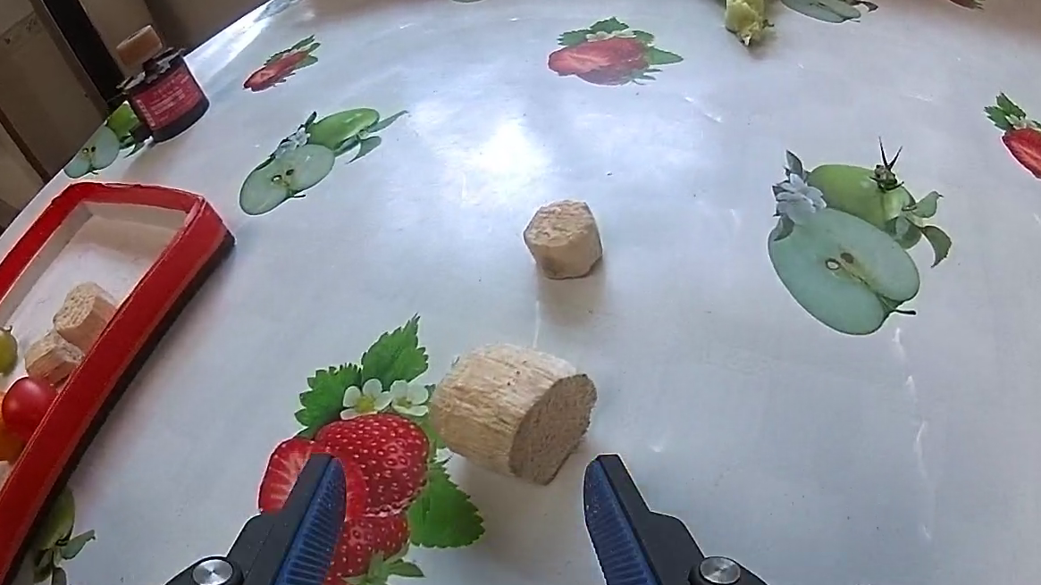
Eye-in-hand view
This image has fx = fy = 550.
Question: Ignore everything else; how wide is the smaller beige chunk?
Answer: About 0.024 m

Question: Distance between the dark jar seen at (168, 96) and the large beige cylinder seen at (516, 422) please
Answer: About 0.392 m

